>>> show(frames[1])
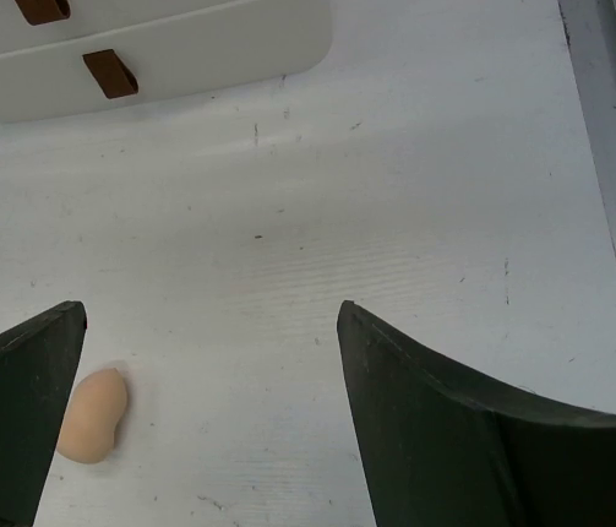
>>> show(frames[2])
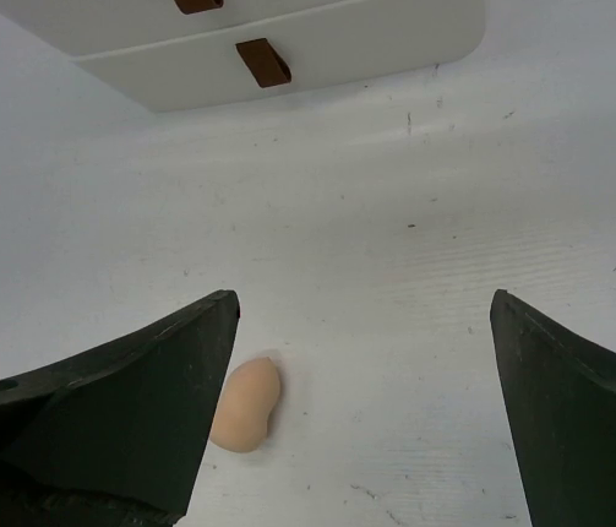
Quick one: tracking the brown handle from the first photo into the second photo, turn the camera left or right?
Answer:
right
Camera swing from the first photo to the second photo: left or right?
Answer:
left
